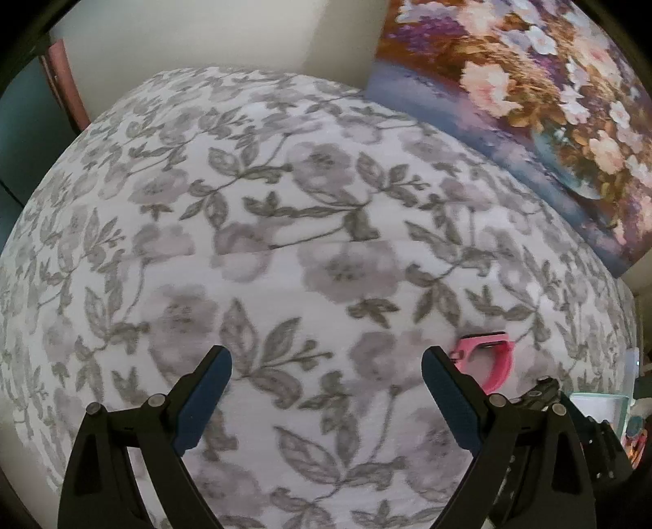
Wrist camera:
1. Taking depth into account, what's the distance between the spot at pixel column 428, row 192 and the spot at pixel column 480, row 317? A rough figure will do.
128 millimeters.
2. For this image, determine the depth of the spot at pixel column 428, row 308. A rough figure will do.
179 millimeters.
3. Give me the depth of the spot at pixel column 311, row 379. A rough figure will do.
155 millimeters.
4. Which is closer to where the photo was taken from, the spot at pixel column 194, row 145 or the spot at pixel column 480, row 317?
The spot at pixel column 480, row 317.
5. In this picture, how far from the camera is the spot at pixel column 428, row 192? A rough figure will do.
221 millimeters.
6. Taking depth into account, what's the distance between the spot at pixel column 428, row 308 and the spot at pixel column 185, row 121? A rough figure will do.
353 millimeters.
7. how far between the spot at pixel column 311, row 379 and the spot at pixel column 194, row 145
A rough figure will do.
265 millimeters.
